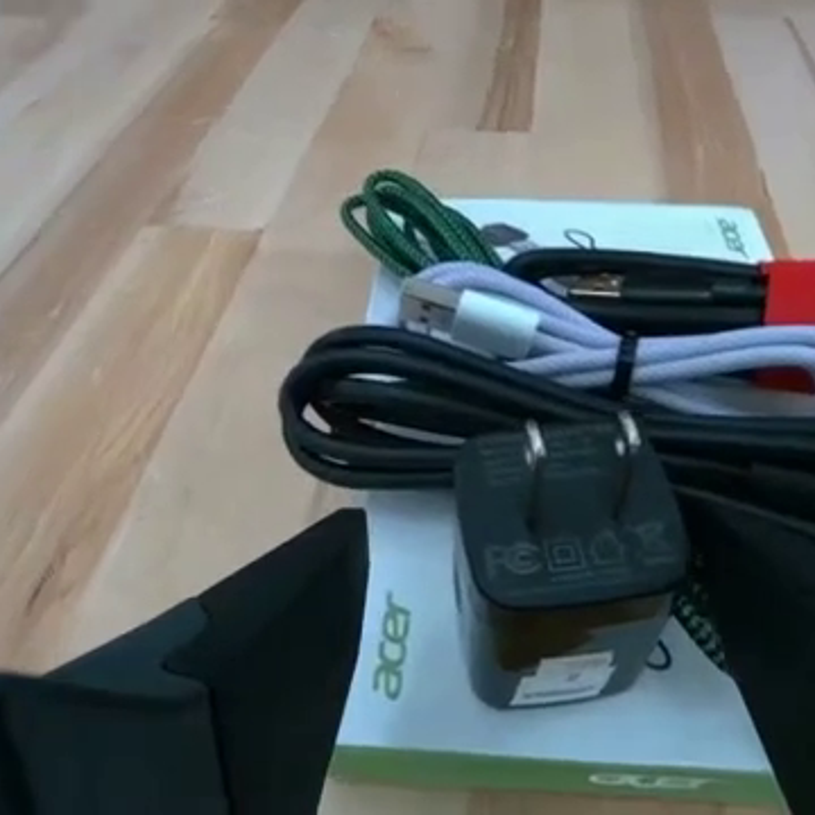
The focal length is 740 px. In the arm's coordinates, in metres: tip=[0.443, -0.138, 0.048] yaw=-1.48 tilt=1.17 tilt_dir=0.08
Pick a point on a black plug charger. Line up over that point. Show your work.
Black plug charger: pixel (567, 564)
Where the gripper would land: (543, 542)
Gap right in the picture ≈ 0.002 m
Gap up in the picture ≈ -0.007 m
Picture right, in the arm's axes = (cos(yaw), sin(yaw)) = (cos(-1.48), sin(-1.48)) = (0.091, -0.996)
Picture up, in the arm's axes = (-sin(yaw), cos(yaw)) = (0.996, 0.091)
Move = gap right × picture right + gap up × picture up = 0.002 × (0.091, -0.996) + (-0.007) × (0.996, 0.091) = (-0.007, -0.003) m
Target = tip + move = (0.443, -0.138) + (-0.007, -0.003) = (0.436, -0.141) m
Length of the move = √((-0.007)² + (-0.003)²) = 0.008 m
Already lined up (within 0.02 m)? 0.008 < 0.02, so yes
